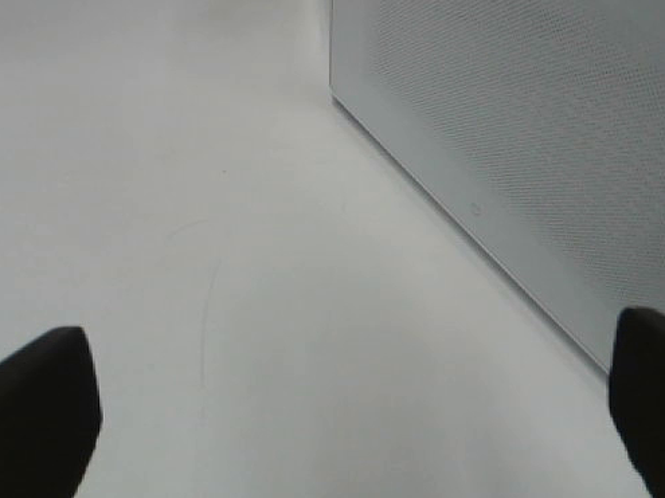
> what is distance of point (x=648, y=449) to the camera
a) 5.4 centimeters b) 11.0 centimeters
b
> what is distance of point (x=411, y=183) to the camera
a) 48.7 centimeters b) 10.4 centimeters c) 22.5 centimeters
a
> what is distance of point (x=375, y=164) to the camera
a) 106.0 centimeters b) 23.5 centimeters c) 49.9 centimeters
c
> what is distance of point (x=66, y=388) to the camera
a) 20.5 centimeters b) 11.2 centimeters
b
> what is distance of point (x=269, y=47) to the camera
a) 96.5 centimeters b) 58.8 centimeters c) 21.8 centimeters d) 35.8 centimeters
b
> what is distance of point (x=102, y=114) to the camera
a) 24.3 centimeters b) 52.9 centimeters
b
